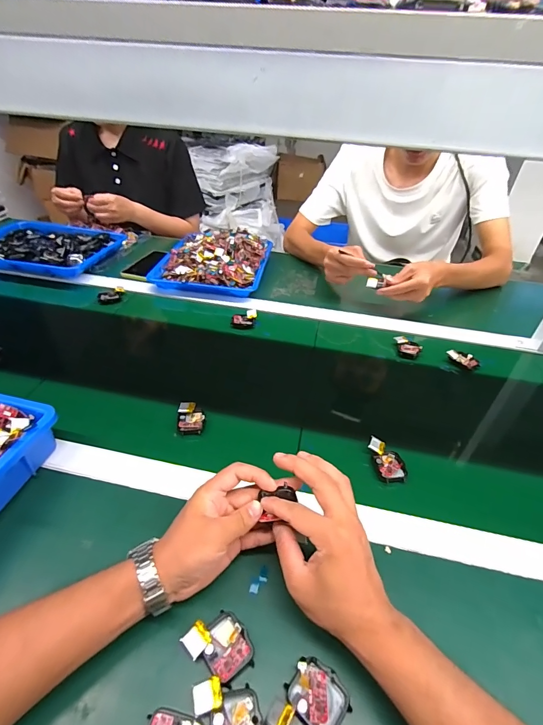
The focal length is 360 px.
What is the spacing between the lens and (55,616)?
0.27 meters

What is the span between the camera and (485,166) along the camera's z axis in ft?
2.64

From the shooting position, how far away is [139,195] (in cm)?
105.0

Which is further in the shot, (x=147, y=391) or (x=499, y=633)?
(x=147, y=391)

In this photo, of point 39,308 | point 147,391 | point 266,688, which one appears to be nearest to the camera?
point 266,688

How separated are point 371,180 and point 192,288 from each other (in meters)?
0.55

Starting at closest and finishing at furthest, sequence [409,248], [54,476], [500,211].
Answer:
[54,476]
[500,211]
[409,248]

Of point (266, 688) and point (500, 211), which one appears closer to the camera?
point (266, 688)

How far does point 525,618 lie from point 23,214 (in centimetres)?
281.6

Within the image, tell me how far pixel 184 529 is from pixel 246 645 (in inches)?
4.32

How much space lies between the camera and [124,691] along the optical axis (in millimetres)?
287

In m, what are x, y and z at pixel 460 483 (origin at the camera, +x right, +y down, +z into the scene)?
(0.370, 0.237, 0.700)

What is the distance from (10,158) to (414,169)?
2.18 m

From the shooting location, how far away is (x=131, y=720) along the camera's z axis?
0.27 metres

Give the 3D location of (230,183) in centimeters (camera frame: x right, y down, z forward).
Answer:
(-16.7, -72.4, 144.9)

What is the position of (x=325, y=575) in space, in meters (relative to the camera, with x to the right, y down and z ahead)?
(0.042, 0.166, 0.280)

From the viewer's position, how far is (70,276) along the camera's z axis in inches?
31.49

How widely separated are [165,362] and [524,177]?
236.3cm

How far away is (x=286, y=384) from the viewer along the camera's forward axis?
128.4 centimetres

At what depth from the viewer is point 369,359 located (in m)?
1.15

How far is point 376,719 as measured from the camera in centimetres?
28.2

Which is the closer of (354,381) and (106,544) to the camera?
(106,544)

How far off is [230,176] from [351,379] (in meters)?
0.94
